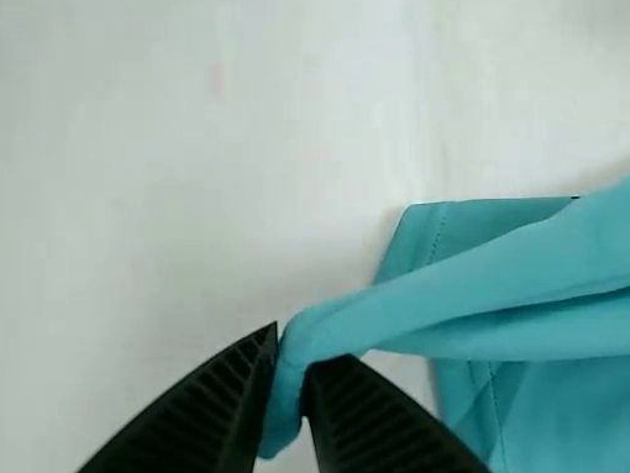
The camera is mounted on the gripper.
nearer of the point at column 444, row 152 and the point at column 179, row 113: The point at column 444, row 152.
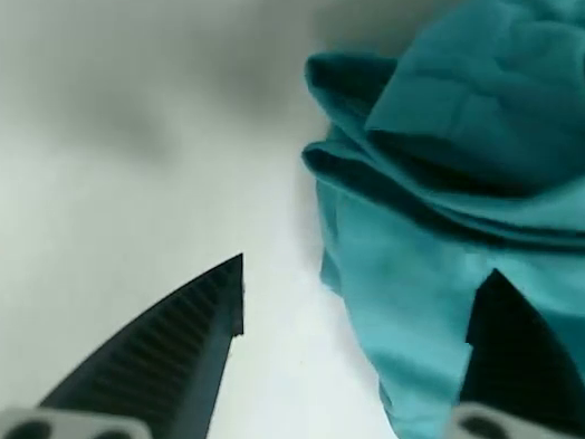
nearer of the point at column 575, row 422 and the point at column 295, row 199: The point at column 575, row 422.
